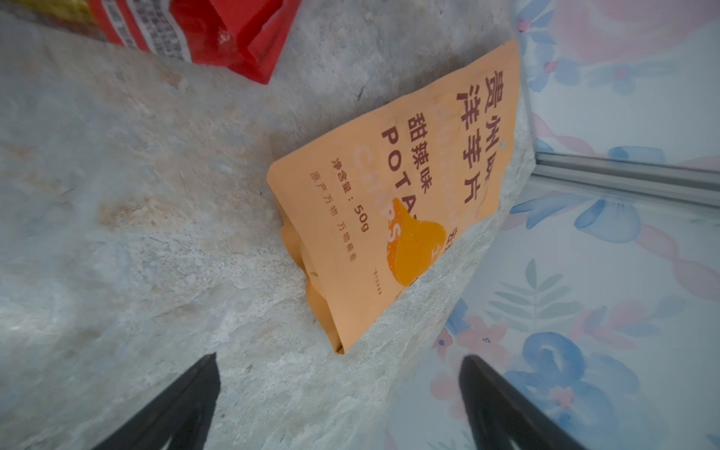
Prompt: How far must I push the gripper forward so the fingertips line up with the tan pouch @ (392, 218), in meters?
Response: 0.091 meters

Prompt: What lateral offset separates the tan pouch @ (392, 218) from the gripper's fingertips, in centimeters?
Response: 3.1 centimeters right

